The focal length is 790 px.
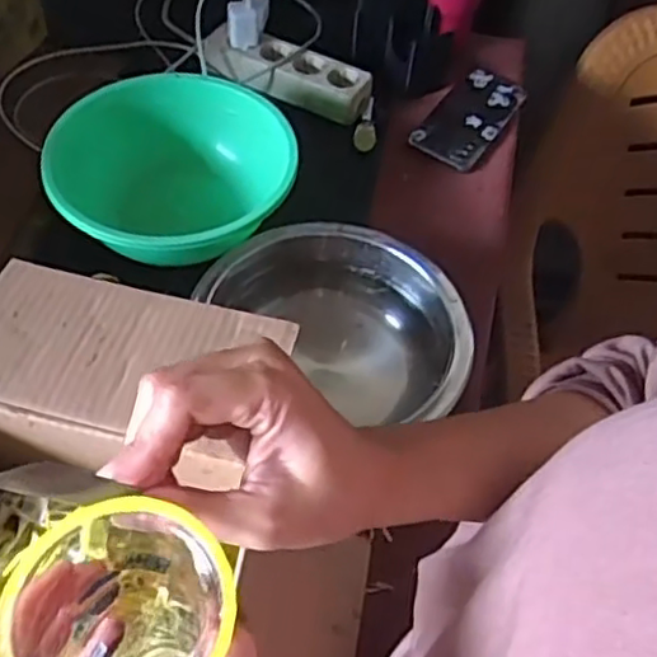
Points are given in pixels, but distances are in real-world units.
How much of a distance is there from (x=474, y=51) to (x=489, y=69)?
0.095 feet

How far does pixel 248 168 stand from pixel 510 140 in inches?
12.16

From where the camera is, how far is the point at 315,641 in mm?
497

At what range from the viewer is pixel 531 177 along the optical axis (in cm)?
113.3

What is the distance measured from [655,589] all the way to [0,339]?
0.449 meters

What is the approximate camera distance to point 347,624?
505mm

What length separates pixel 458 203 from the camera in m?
0.849

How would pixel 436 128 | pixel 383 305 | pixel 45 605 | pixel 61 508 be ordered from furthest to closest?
pixel 436 128 > pixel 383 305 > pixel 61 508 > pixel 45 605

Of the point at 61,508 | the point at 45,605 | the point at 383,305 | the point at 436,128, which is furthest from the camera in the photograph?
the point at 436,128

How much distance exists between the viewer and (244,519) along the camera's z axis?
0.884 feet

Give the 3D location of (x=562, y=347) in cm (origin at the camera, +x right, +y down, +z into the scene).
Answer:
(36.5, 2.9, 126.6)

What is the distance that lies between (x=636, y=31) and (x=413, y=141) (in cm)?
42.3

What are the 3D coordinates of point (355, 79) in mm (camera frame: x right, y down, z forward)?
(28, -279, 884)

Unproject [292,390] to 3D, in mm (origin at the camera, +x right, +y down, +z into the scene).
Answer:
(-13, 21, 273)

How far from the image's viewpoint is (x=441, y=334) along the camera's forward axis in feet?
2.211

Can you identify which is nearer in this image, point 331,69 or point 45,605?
point 45,605

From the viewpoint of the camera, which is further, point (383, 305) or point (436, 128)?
point (436, 128)

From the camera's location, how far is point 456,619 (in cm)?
32.1

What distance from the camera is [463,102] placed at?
0.929 m

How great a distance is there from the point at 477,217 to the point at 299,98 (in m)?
0.246

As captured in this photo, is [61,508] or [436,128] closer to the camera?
[61,508]

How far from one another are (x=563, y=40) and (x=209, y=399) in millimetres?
1413

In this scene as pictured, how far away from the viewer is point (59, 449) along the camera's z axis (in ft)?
1.748
